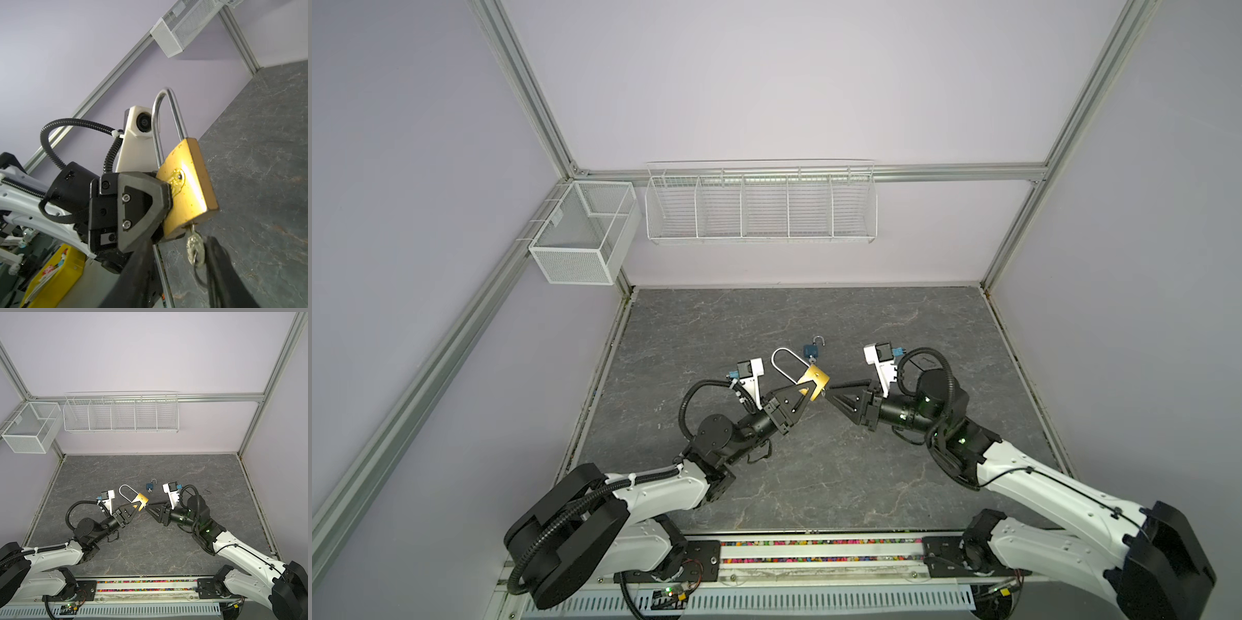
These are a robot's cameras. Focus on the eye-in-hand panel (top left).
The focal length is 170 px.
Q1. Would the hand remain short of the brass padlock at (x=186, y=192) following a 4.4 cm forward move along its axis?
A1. Nope

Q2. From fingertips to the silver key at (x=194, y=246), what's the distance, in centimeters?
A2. ~1.5 cm

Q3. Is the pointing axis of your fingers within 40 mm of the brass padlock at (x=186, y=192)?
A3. Yep

